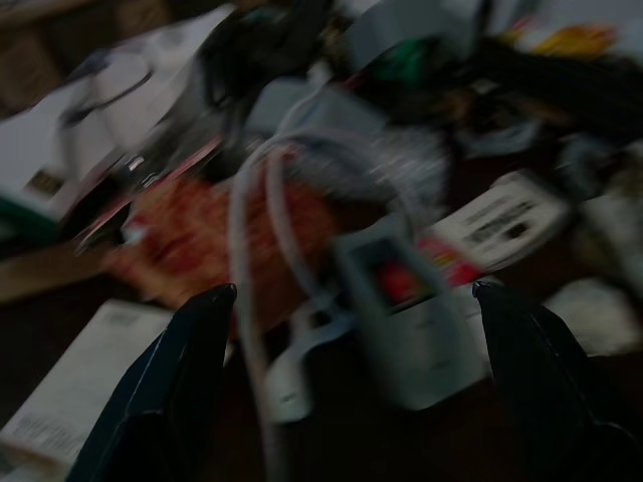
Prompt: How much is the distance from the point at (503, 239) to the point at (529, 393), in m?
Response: 0.218m

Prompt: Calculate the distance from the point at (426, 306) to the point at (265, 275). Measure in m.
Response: 0.085m

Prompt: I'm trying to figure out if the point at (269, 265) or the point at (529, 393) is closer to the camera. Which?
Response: The point at (529, 393)

